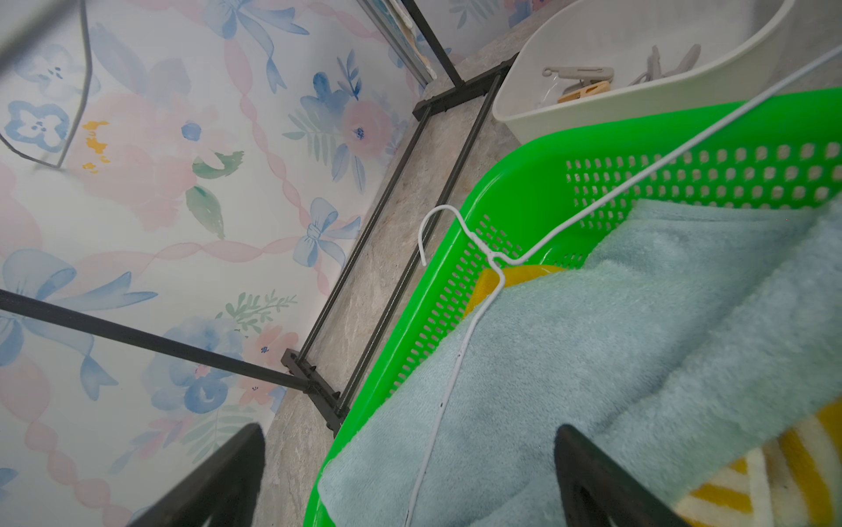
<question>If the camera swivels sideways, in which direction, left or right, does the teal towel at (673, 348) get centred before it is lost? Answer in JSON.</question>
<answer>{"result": "right"}</answer>
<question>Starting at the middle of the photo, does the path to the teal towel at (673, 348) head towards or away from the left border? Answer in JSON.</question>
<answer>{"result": "away from"}</answer>
